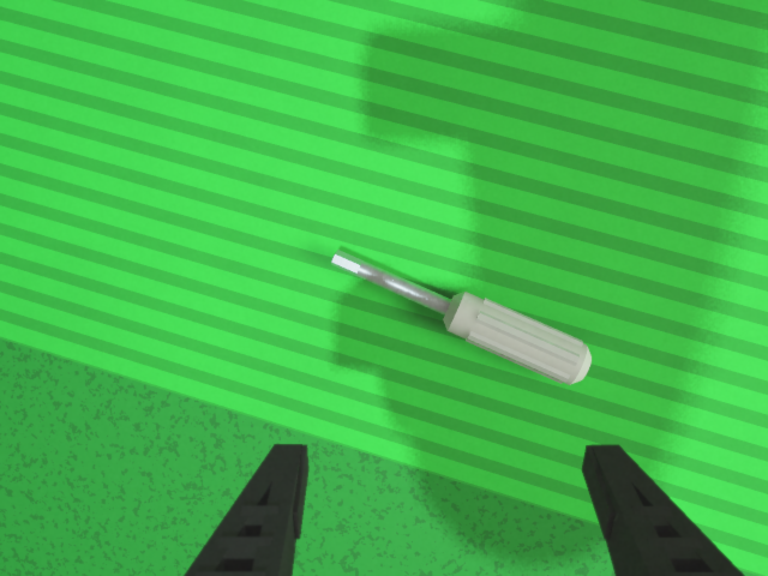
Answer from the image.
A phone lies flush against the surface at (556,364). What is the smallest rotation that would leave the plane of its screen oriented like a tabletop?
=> 7 degrees
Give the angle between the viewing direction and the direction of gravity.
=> 13 degrees
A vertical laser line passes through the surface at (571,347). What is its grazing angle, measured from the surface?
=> 37 degrees
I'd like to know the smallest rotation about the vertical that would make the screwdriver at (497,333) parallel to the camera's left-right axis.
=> 23 degrees
